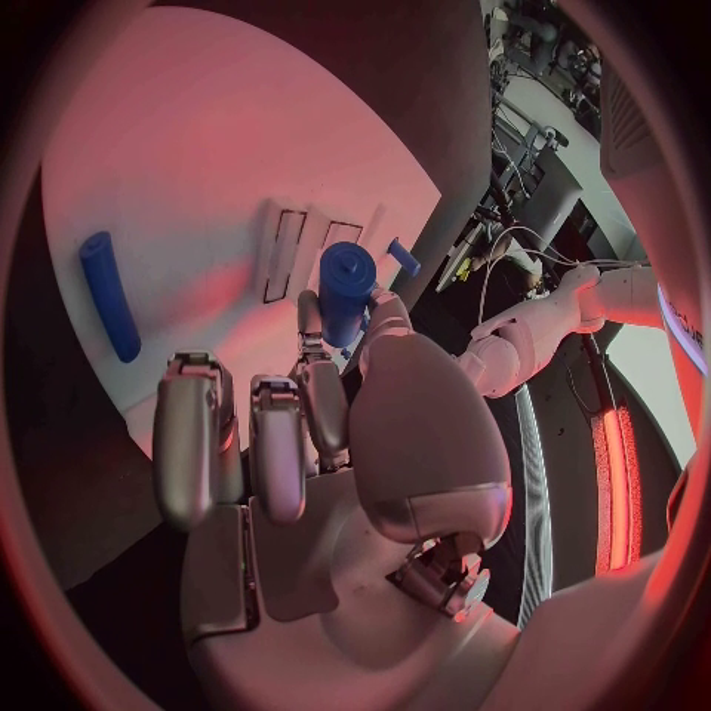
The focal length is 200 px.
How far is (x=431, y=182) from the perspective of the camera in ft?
0.70

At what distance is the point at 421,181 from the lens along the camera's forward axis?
0.19 metres

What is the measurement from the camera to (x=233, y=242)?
9.2 cm

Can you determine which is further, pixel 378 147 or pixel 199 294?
pixel 378 147

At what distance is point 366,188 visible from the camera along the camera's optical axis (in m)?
0.14

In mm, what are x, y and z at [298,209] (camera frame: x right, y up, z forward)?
(-29, 65, 99)

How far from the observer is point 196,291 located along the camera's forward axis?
9.0 centimetres

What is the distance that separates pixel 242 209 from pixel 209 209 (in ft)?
0.06

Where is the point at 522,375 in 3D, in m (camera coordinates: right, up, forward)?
(0.291, -0.029, 0.262)

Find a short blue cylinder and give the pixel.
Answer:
[347,291]

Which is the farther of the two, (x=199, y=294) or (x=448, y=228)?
(x=448, y=228)

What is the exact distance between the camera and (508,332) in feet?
0.90

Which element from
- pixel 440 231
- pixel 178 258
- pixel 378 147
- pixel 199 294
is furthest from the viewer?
pixel 440 231

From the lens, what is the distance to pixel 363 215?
6.34 inches

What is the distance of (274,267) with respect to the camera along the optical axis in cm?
11.5

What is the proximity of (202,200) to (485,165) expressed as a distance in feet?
1.74

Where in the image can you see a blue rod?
(107, 294)

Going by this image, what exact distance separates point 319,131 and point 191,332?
0.12 metres

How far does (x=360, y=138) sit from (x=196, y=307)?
13.5 centimetres
